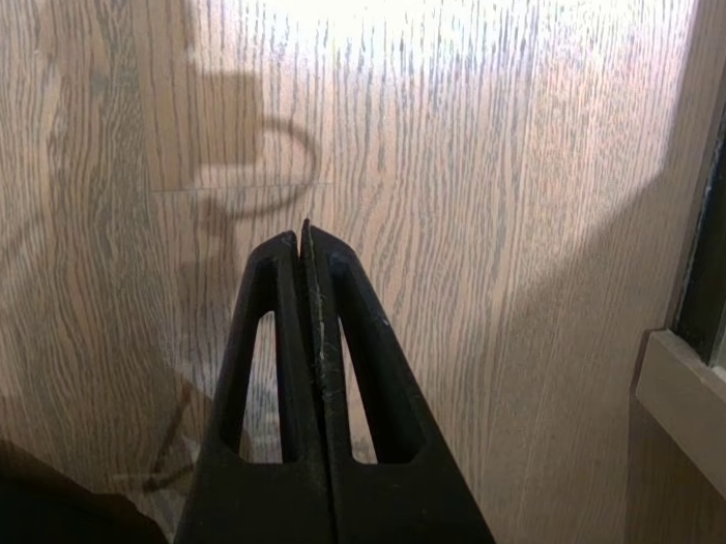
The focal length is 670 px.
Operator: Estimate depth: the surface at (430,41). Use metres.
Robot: 0.440 m
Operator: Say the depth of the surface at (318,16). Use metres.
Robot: 0.423 m
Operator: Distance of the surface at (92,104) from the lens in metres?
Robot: 0.418 m
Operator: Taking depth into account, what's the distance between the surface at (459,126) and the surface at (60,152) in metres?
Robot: 0.271 m
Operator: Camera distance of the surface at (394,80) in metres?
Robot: 0.446 m
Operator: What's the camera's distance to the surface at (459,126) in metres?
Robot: 0.466 m
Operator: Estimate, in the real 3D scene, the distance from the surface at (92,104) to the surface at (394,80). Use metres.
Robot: 0.199 m
